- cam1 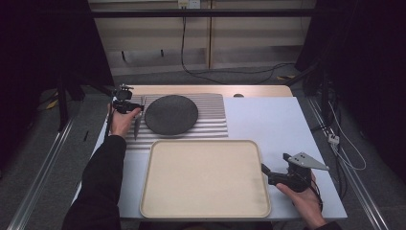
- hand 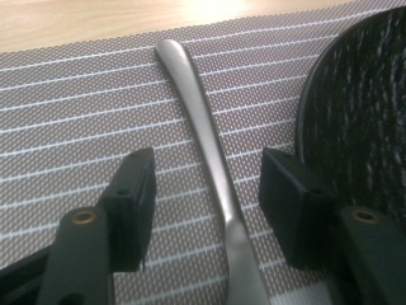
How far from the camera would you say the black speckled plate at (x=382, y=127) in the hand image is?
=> 14.0 centimetres.
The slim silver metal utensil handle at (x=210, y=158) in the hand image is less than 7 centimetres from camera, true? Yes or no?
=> No.
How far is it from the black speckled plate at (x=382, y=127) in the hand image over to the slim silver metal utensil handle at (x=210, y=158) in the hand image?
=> 8.5 centimetres.
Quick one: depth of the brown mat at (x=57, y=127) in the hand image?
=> 13.0 centimetres.
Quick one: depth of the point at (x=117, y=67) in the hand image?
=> 14.7 centimetres.
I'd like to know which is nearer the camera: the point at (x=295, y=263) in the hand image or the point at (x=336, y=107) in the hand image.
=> The point at (x=295, y=263) in the hand image.
